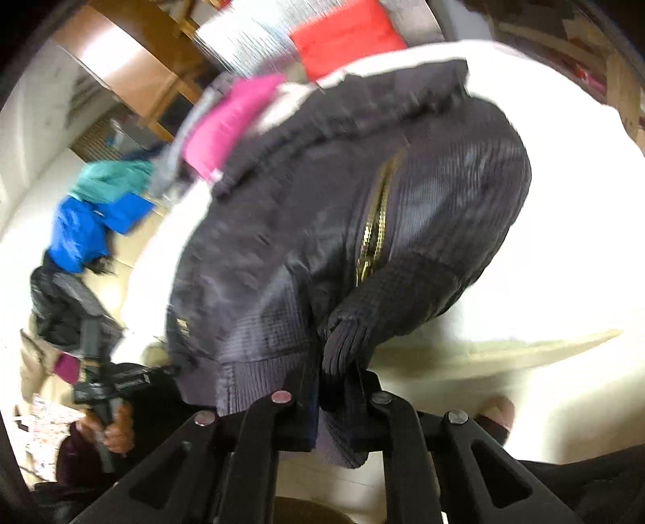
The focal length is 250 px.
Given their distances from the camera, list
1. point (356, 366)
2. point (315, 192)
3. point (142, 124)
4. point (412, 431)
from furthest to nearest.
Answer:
point (142, 124), point (315, 192), point (356, 366), point (412, 431)

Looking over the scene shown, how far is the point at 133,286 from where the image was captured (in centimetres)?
69.5

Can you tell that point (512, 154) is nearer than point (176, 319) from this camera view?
Yes

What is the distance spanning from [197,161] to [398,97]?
658mm

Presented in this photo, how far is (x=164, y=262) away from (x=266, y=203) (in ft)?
1.366

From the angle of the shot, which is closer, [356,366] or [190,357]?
[356,366]

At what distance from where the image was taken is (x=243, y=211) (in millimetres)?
319

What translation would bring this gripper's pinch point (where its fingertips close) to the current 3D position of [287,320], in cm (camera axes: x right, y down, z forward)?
(-2.6, -1.2, 3.0)

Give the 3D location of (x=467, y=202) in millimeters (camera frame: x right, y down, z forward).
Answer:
(93, -53, 138)

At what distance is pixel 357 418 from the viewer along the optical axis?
7.1cm

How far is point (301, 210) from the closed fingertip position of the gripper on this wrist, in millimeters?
166

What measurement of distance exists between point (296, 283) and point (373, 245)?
0.186ft

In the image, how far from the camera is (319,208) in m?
0.231

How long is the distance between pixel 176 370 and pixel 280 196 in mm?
271

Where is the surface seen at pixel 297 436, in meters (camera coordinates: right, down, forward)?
(-0.009, 0.047, 0.065)

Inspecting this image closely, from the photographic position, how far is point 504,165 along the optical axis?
125 millimetres

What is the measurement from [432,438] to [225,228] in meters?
0.345

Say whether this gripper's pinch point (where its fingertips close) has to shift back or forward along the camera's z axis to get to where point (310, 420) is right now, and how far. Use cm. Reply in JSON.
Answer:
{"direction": "back", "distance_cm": 5.8}

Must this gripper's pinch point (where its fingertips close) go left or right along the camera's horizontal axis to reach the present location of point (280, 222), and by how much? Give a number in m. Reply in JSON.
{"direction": "left", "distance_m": 0.051}

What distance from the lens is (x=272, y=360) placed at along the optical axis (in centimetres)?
15.7

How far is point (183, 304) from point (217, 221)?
0.141m

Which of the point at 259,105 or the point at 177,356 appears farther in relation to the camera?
the point at 259,105

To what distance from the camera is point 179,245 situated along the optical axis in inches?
19.78

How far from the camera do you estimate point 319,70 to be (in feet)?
2.165

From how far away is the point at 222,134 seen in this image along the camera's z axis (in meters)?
0.585

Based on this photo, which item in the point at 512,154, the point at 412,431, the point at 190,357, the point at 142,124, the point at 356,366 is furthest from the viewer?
the point at 142,124

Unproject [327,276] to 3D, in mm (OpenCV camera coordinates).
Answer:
(1, -4, 170)
